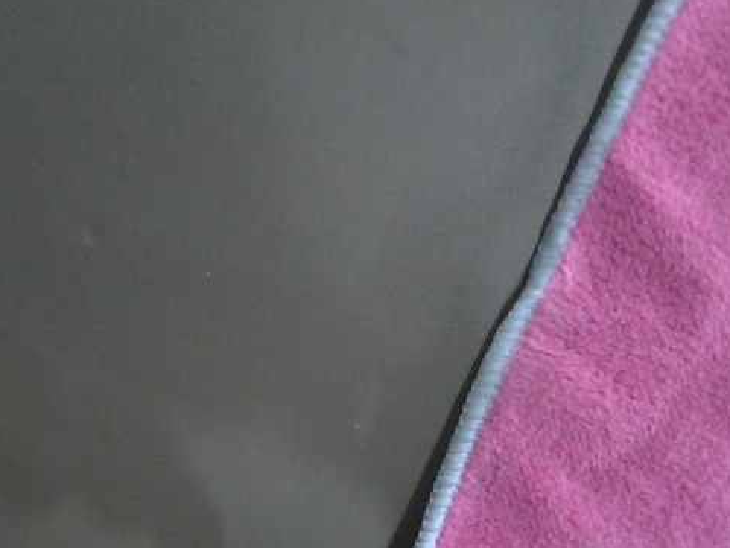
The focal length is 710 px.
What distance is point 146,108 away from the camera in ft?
0.575

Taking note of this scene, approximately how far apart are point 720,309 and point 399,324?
0.272 ft

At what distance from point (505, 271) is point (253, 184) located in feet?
0.223

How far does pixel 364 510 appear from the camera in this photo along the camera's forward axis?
0.181 meters

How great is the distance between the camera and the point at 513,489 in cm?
18.3

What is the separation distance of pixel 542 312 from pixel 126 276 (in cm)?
10.6

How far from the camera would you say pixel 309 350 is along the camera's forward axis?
0.590 feet

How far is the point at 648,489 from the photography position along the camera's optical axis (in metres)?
0.185

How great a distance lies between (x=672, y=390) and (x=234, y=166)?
0.126 metres

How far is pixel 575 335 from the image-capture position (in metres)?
0.184

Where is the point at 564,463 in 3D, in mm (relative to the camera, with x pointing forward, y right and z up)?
(183, 52, -49)

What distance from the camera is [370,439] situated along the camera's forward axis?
0.181 m

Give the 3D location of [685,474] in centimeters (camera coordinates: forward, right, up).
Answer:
(18.6, 8.4, -5.3)

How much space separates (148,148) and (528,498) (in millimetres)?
132

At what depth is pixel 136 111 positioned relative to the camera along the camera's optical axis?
6.89 inches

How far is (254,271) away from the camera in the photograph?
178mm

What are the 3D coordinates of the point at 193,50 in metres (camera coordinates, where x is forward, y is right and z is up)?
(0.176, -0.042, 0.055)
